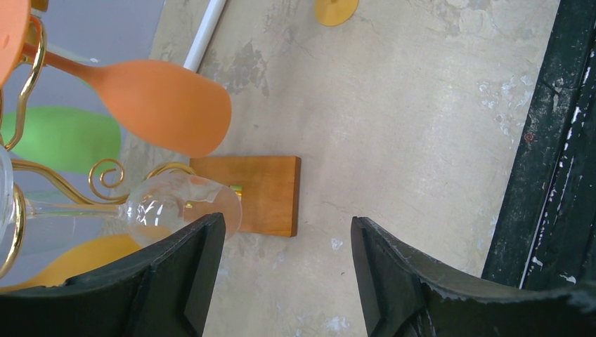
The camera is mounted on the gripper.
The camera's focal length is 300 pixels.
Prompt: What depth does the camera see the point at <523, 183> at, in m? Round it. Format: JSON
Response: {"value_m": 0.35}

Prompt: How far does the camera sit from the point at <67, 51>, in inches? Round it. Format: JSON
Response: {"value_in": 21}

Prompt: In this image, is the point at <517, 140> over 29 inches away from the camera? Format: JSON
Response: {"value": false}

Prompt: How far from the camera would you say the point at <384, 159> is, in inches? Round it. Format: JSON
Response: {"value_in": 16}

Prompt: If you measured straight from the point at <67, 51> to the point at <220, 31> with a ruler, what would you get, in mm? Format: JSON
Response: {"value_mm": 271}

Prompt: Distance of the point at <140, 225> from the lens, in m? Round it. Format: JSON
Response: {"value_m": 0.24}

